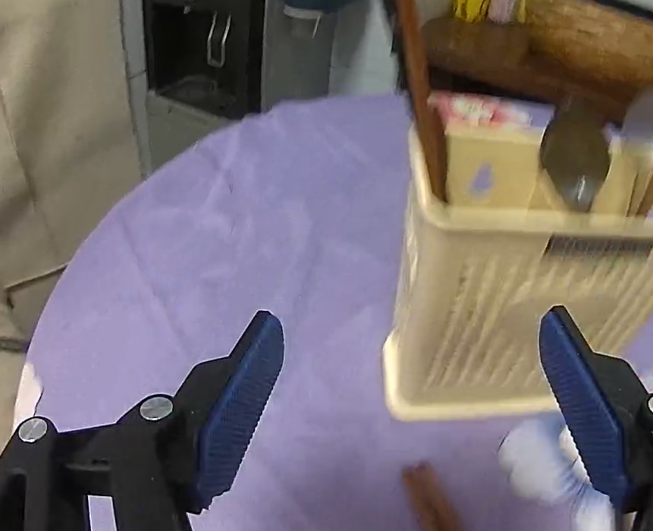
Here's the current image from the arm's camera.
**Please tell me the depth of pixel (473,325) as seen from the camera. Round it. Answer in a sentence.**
The distance from the camera to pixel (473,325) is 20 cm.

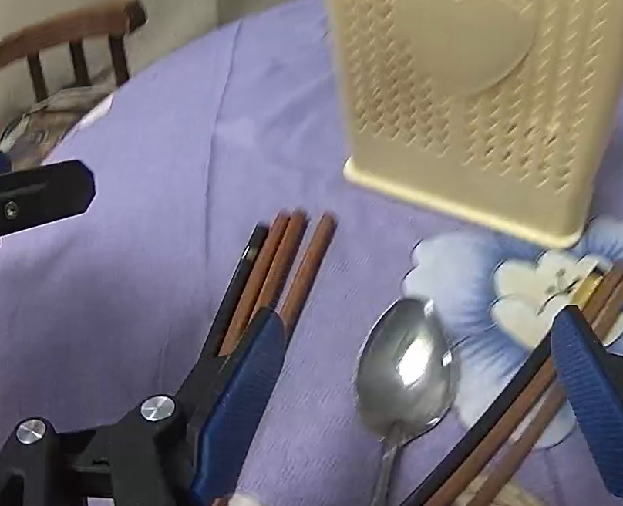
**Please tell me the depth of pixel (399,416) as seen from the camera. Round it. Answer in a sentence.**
The distance from the camera to pixel (399,416) is 16 cm.

